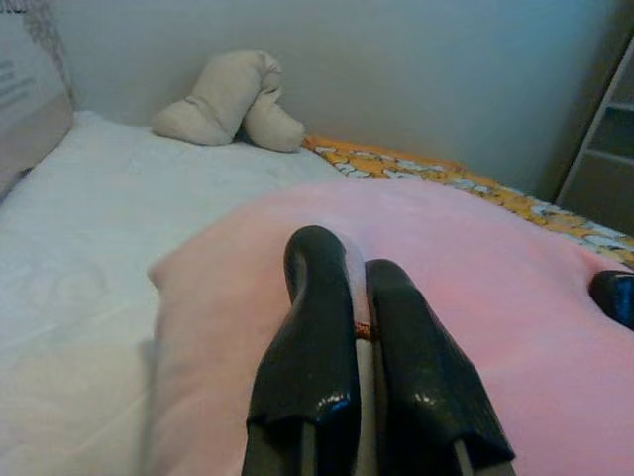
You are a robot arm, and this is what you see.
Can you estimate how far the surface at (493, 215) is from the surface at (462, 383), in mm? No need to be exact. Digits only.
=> 173
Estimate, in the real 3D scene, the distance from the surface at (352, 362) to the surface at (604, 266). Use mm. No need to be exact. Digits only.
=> 200
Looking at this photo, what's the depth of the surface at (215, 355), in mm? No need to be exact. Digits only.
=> 113
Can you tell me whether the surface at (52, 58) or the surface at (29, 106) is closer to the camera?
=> surface at (29, 106)
